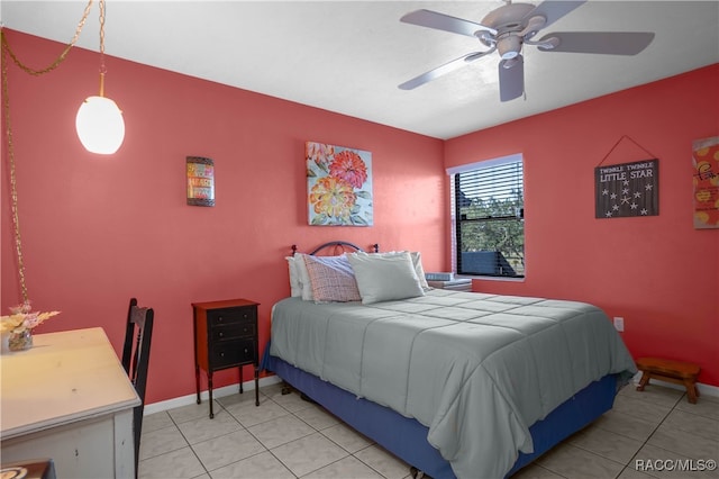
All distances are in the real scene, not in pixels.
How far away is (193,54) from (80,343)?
195 centimetres

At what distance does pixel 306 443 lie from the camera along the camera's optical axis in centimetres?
235

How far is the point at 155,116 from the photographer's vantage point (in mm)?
2828

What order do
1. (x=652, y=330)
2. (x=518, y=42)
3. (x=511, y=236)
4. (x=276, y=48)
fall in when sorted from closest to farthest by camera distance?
(x=518, y=42)
(x=276, y=48)
(x=652, y=330)
(x=511, y=236)

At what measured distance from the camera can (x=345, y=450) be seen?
226 cm

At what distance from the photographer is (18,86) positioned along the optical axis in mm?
2346

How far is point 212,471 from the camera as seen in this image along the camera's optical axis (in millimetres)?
2062

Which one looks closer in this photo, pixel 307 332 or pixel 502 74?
pixel 502 74

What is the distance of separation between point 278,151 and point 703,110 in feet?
11.0

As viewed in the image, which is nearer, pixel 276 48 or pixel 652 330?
pixel 276 48

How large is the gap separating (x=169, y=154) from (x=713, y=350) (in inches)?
170

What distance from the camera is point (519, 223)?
4.25 meters

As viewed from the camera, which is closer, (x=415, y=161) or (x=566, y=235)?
(x=566, y=235)

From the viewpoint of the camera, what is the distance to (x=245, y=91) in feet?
10.7

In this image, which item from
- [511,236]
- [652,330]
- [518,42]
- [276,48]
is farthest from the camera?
[511,236]

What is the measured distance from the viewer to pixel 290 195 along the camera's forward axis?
352 centimetres

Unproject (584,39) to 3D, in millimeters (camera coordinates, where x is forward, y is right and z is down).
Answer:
(1873, 1082, -958)

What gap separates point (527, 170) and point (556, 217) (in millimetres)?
582

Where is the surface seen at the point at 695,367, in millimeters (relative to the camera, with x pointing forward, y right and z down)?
(2898, 2501, 948)

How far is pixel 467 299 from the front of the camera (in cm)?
299

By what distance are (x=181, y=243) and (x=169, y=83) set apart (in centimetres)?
118

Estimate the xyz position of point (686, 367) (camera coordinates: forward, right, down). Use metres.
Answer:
(2.90, 2.44, 0.95)

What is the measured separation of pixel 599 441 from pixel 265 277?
2.60 meters
